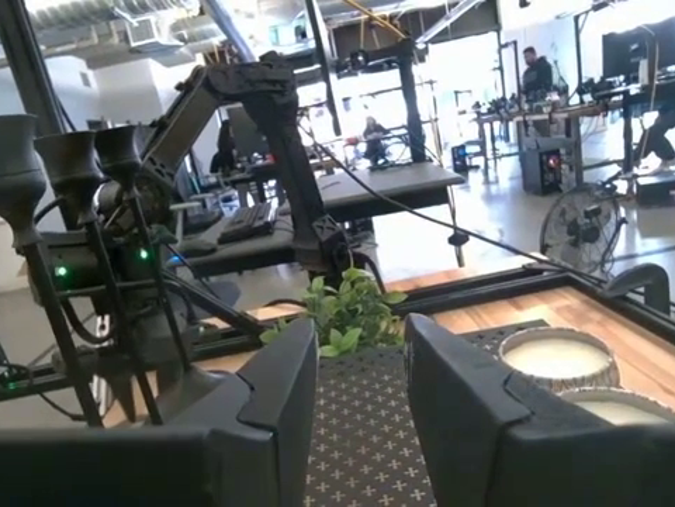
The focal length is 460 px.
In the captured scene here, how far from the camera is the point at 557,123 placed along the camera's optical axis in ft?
14.603

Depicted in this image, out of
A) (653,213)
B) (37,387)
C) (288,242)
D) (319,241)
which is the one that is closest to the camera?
(319,241)

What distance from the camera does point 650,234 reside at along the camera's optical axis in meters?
3.351

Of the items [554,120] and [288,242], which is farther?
[554,120]

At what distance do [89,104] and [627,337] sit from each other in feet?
18.076

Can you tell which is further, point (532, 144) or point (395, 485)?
point (532, 144)

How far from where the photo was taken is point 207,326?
804mm

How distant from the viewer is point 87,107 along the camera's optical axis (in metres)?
4.817

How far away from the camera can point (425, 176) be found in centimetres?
128.0

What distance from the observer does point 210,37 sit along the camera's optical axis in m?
4.959

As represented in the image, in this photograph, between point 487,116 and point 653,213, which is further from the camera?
point 487,116

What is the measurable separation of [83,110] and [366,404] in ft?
18.117

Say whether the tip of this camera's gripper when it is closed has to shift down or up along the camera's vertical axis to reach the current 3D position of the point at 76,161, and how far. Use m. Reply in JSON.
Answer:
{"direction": "up", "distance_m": 0.065}

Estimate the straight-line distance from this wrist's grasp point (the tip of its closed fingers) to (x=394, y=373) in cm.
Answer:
24.2

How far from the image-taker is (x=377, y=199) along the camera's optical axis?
119.1 centimetres

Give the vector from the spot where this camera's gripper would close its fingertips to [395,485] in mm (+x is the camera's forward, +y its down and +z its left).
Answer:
(127, 101, -24)

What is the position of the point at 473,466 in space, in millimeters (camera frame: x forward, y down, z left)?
(71, 33, -21)

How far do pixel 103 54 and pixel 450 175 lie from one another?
485.2 centimetres

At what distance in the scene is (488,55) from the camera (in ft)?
15.417

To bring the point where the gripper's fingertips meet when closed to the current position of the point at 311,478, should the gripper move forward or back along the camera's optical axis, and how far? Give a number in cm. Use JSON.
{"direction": "forward", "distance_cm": 14.2}

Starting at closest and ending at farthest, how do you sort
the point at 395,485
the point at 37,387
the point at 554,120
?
the point at 395,485, the point at 37,387, the point at 554,120

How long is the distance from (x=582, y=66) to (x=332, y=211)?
4.310 m

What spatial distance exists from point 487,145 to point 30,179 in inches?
203.07

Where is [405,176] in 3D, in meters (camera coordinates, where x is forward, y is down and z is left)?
(1.343, -0.224, -0.198)

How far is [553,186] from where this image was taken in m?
4.524

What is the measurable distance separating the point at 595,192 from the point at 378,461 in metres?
3.242

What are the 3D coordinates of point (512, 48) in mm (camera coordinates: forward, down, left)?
(4630, -2061, -1761)
